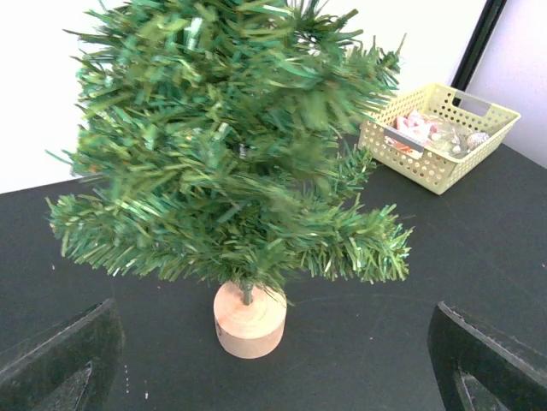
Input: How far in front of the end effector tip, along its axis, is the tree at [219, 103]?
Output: around 9.7 centimetres
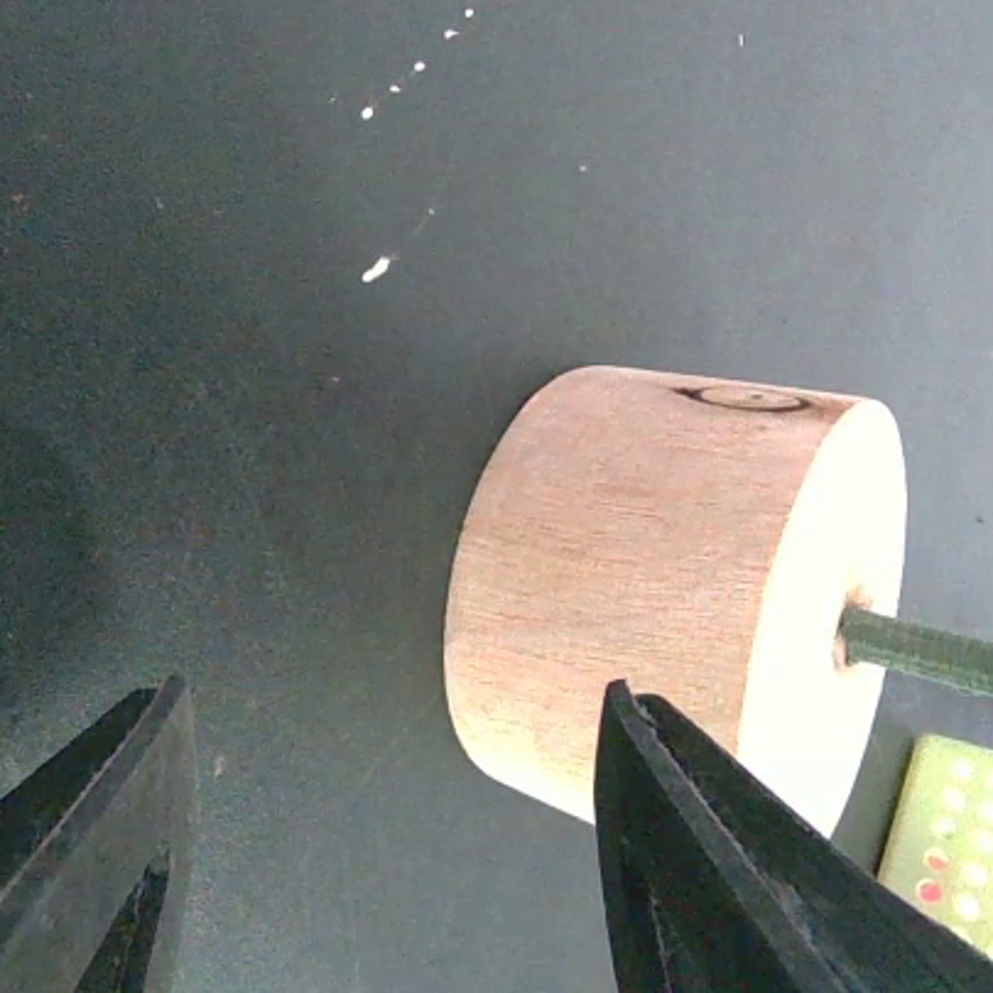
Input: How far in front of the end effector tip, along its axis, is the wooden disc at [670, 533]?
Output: around 4.4 centimetres
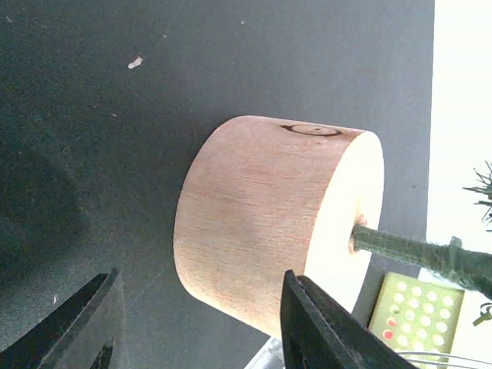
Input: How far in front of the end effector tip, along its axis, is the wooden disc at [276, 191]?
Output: around 3.0 centimetres
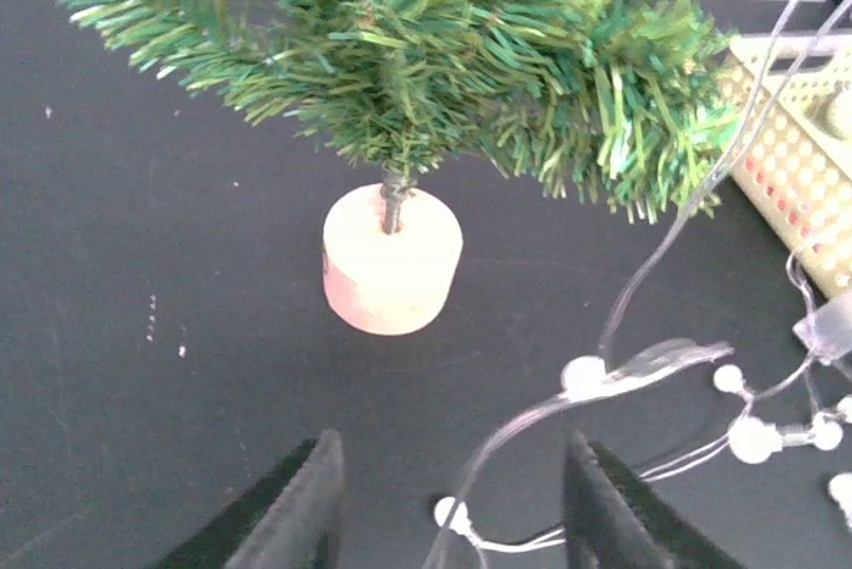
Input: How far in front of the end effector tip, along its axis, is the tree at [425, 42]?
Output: around 7.0 centimetres
